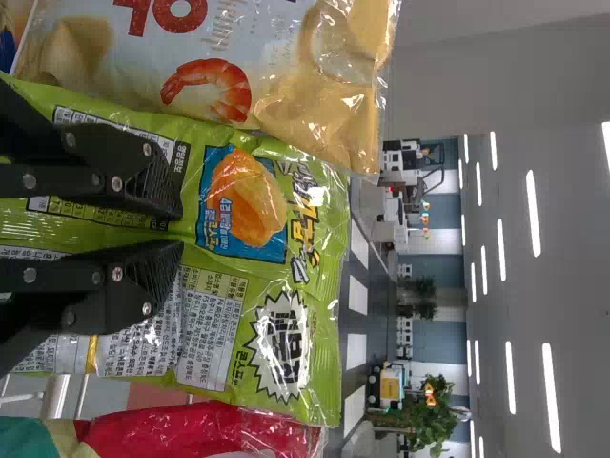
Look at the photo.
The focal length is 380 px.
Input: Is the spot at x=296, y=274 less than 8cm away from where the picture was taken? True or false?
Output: false
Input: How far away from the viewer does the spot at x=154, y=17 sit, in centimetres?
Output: 19.5cm from the camera.
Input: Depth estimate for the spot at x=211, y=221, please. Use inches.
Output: About 6.5in from the camera.
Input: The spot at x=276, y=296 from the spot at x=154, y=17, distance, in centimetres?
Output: Roughly 15.9cm.
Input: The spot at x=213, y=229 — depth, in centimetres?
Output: Its depth is about 16.4cm.
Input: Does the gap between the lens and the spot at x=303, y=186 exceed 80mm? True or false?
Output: true
